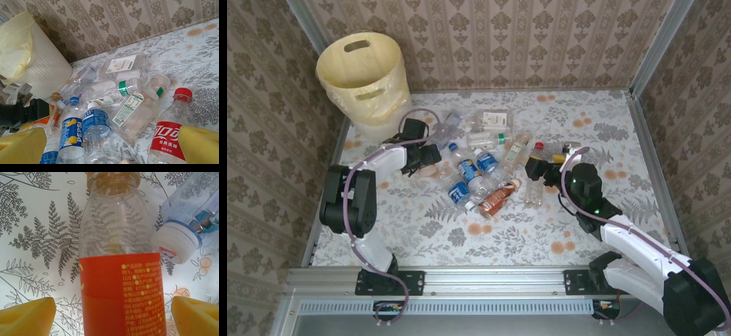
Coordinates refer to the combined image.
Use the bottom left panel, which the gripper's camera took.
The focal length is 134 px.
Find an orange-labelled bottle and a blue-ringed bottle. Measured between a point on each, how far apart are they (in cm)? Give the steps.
Orange-labelled bottle: at (119, 285), depth: about 7.0 cm
Blue-ringed bottle: at (186, 230), depth: about 9.4 cm
Difference across the image: about 5.9 cm
Depth difference = 9.4 - 7.0 = 2.4 cm
Straight-line distance = sqrt(difference across the image^2 + depth difference^2) = sqrt(5.9^2 + 2.4^2) = 6.4 cm
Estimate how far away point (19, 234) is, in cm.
11.9
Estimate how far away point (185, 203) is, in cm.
13.6
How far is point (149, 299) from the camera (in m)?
0.07
